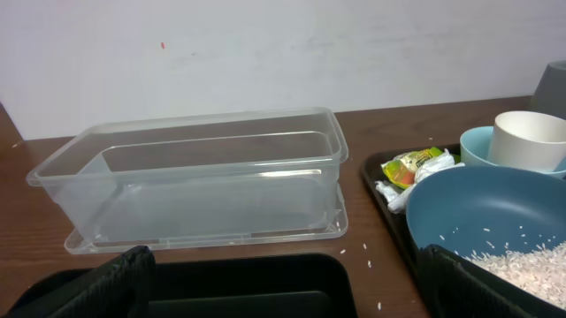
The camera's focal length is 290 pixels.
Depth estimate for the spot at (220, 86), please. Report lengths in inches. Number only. 22.7
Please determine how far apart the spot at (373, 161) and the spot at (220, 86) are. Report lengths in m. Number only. 0.335
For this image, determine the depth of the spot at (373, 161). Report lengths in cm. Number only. 42.8
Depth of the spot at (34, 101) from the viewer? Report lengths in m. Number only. 0.570
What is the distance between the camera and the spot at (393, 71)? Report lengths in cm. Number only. 58.0
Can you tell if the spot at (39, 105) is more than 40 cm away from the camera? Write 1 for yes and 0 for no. 1
